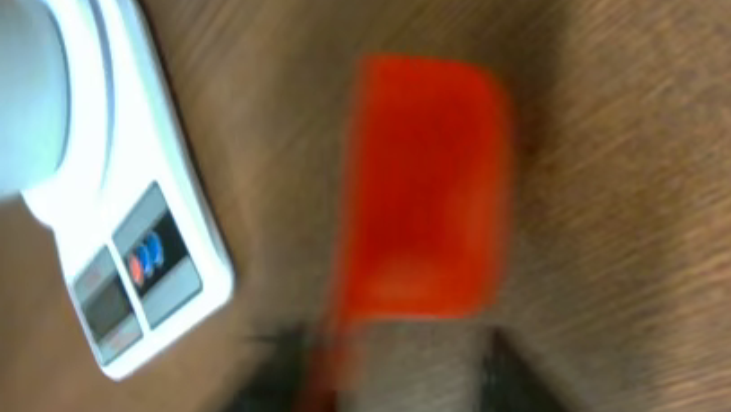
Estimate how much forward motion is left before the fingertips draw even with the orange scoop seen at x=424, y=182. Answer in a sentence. Along where the gripper points, the separation between its tips and the orange scoop seen at x=424, y=182 is 3.0 cm.
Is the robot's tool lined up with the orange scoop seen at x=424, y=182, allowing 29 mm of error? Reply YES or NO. YES
